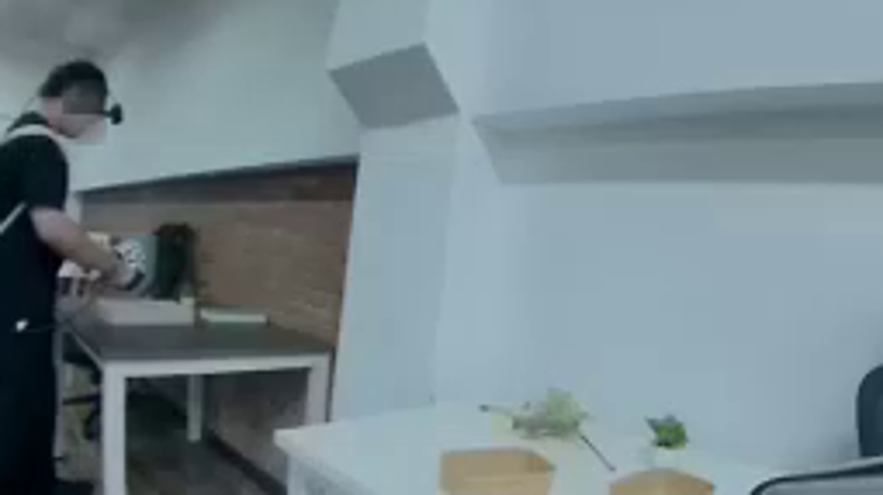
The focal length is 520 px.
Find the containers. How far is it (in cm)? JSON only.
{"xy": [503, 475], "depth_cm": 73.4}
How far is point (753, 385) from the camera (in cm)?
101.1
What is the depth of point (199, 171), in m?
2.507
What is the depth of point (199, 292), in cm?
265.8
